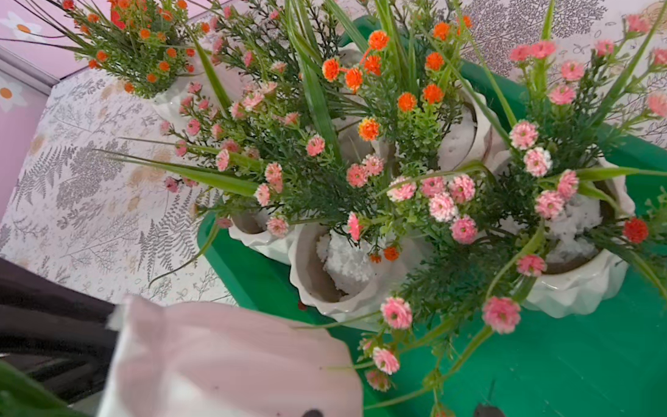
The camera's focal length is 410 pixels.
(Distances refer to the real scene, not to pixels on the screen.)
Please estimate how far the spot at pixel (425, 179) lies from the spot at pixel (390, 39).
7.8 cm

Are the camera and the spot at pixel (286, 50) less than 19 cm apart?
no

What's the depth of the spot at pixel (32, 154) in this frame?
80.4 cm

